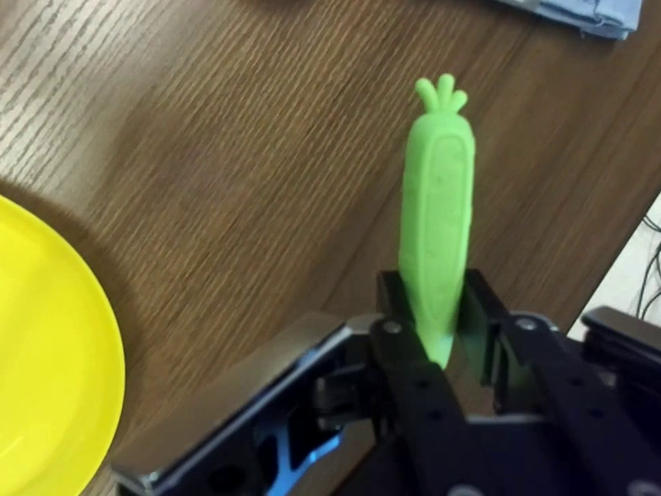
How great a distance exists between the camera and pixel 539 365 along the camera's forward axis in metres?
0.103

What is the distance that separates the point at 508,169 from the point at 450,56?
0.071 m

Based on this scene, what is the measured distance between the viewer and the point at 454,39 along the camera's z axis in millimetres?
263

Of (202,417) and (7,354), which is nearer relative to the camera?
(202,417)

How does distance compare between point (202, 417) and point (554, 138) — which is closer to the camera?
point (202, 417)

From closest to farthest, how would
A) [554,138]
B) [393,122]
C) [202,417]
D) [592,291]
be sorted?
[202,417]
[393,122]
[554,138]
[592,291]

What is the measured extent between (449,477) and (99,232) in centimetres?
21.2

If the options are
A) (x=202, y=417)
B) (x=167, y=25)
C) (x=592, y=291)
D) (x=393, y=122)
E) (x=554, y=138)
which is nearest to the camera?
(x=202, y=417)

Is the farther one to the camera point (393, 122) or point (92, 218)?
point (393, 122)

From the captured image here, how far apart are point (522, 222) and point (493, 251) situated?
25 millimetres

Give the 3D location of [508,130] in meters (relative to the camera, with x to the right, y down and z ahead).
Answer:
(0.100, -0.066, 0.279)

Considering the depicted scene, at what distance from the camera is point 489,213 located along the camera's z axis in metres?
0.286

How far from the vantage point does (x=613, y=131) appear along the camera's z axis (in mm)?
297

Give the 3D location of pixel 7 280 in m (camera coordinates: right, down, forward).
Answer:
(-0.146, 0.015, 0.236)

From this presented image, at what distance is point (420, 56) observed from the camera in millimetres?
260

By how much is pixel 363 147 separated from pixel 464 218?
118 millimetres

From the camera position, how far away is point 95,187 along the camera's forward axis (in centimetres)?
23.5

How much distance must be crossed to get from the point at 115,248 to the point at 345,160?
0.119 m

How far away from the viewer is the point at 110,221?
0.240 m

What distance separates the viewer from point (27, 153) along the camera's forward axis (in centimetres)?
22.7

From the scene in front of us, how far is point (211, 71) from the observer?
0.238 metres

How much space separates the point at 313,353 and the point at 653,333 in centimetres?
8.3

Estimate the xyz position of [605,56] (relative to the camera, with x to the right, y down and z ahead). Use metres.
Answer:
(0.159, -0.111, 0.286)
